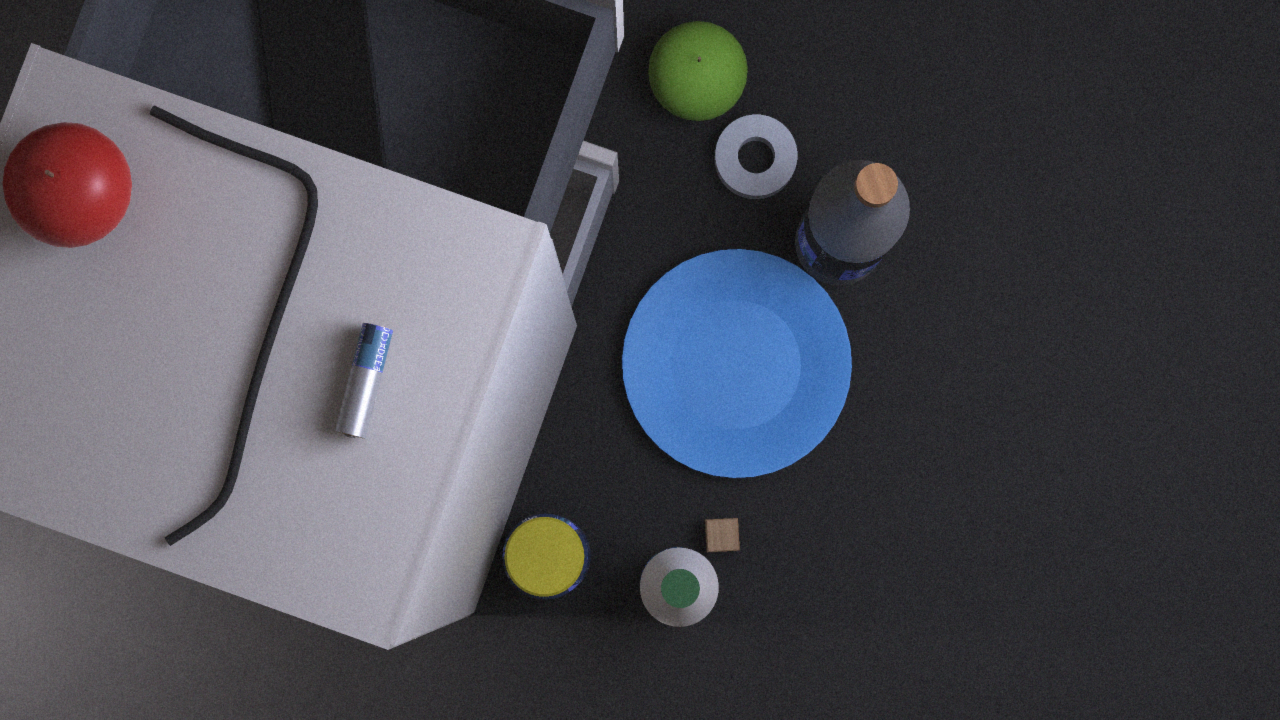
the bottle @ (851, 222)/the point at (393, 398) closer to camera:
point at (393, 398)
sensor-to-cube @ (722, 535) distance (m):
1.8
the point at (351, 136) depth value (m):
1.4
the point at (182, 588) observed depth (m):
1.8
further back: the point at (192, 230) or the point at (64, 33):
point at (64, 33)
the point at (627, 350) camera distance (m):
1.8
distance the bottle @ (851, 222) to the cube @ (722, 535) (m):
0.3
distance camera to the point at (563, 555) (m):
1.7
